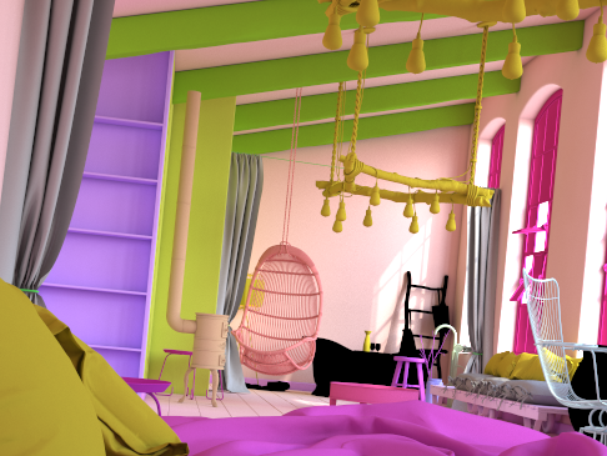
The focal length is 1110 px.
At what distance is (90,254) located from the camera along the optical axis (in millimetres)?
9462

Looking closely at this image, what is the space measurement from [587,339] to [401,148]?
18.2ft

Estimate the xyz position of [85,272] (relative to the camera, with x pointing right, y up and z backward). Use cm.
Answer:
(-183, -39, -944)

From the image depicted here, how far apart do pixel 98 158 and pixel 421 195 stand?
323 centimetres

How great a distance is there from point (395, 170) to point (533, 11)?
976 centimetres

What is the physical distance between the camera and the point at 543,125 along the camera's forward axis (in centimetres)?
1282

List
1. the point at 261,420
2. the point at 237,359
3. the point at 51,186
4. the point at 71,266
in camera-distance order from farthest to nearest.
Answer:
the point at 237,359
the point at 71,266
the point at 51,186
the point at 261,420

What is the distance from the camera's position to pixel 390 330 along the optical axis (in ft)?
49.1

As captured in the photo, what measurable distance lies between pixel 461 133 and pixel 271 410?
6516mm

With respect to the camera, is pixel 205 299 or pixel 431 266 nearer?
pixel 205 299

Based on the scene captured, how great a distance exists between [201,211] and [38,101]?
6822 mm

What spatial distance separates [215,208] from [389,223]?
161 inches

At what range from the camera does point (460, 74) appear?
13058 mm

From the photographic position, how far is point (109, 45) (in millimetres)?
8601

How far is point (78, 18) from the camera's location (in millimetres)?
4812

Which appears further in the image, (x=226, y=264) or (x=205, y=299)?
(x=226, y=264)

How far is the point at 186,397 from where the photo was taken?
10.8 metres

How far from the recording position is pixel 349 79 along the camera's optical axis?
10945mm

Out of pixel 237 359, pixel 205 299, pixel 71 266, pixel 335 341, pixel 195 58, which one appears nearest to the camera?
pixel 71 266

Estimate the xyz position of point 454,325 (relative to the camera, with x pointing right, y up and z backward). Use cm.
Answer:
(205, -132, -1497)

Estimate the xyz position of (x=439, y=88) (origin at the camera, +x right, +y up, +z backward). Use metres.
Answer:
(1.59, 1.62, -13.07)

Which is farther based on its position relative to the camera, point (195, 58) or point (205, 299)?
point (205, 299)

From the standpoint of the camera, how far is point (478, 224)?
43.6ft
